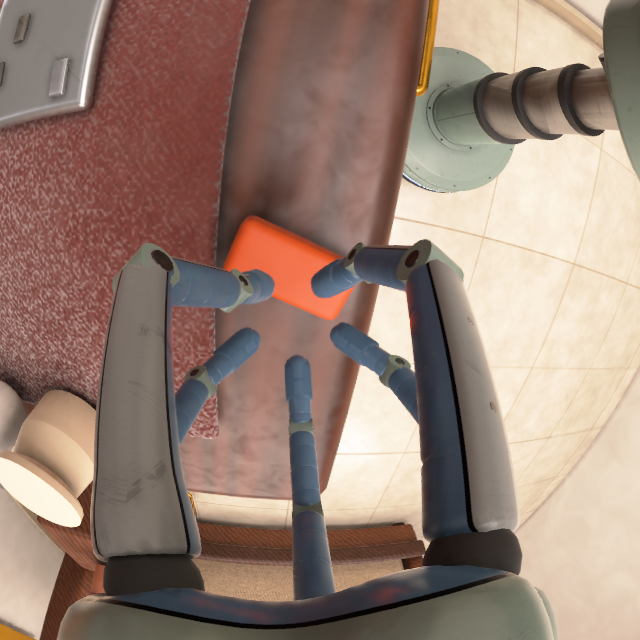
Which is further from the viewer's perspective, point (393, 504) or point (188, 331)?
point (393, 504)

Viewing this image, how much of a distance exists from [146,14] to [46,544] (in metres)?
4.351

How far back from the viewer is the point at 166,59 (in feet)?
0.534

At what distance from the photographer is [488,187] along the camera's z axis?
1.057 metres

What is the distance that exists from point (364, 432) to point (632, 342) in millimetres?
2031

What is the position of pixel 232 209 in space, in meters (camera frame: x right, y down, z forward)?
(-0.069, -0.088, 0.242)

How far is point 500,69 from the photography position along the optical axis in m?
0.837

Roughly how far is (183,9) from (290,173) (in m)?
0.163

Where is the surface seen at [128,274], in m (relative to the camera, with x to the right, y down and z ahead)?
(-0.045, -0.011, 0.067)

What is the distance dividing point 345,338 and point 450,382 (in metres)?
0.117

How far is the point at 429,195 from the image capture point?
106.3 centimetres

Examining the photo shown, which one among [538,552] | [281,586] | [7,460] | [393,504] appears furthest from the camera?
[538,552]

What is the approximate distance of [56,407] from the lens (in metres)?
0.249

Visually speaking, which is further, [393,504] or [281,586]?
[393,504]

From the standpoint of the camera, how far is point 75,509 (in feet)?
0.663

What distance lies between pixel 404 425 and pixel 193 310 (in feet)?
4.979

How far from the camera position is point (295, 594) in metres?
0.084

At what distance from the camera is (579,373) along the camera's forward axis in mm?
1582

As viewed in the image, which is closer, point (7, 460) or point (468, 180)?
point (7, 460)

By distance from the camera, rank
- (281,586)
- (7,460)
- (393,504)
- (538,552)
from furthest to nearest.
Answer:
(538,552) > (393,504) > (281,586) > (7,460)

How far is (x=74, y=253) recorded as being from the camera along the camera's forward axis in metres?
0.219

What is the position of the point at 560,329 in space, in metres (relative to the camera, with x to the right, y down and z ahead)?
(1.275, 0.050, 1.400)

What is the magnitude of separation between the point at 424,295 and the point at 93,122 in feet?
0.875
